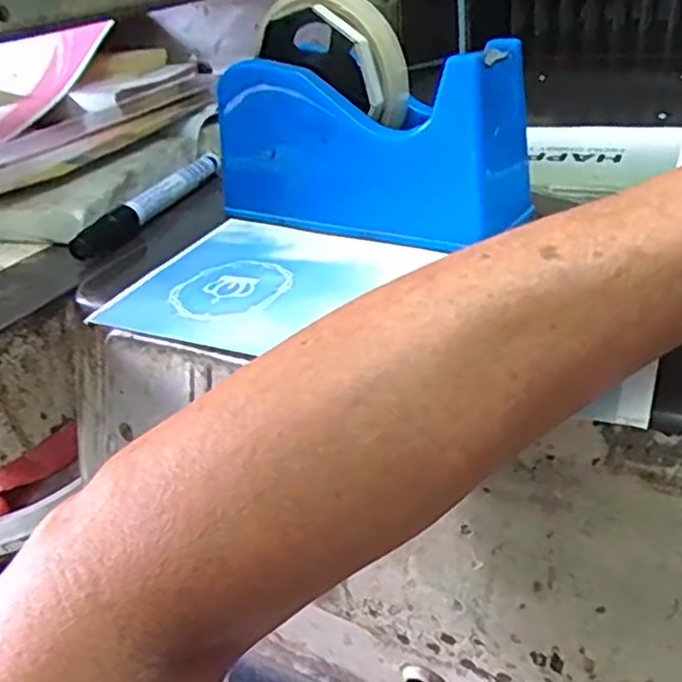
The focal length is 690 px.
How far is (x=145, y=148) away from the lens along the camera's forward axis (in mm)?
472

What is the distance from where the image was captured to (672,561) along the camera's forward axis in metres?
0.22

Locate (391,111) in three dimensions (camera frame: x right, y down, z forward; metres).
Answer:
(0.024, -0.112, 0.338)

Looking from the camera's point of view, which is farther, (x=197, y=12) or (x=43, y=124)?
(x=197, y=12)

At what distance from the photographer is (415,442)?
177mm

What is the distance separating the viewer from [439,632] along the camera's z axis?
0.870 ft

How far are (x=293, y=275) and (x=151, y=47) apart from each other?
0.56m

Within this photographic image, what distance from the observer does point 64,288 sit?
1.147ft

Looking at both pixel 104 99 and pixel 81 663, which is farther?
pixel 104 99

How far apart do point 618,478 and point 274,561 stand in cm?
11.7

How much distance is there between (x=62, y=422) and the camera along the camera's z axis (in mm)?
349

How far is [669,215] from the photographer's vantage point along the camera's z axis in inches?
7.63

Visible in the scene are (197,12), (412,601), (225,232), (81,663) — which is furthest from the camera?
(197,12)

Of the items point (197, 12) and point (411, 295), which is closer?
point (411, 295)

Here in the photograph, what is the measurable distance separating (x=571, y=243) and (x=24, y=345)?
246mm

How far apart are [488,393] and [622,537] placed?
81 millimetres

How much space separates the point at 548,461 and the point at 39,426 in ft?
0.78

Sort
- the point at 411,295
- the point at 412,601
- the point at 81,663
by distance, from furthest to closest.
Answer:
1. the point at 412,601
2. the point at 411,295
3. the point at 81,663

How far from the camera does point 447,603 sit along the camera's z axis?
0.26 meters

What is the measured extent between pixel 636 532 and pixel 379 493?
0.10m

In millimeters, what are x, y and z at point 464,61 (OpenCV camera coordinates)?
(50, -113, 281)

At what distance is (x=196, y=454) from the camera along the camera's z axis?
17.9 centimetres

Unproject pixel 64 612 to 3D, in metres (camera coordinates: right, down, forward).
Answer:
(-0.066, 0.065, 0.167)
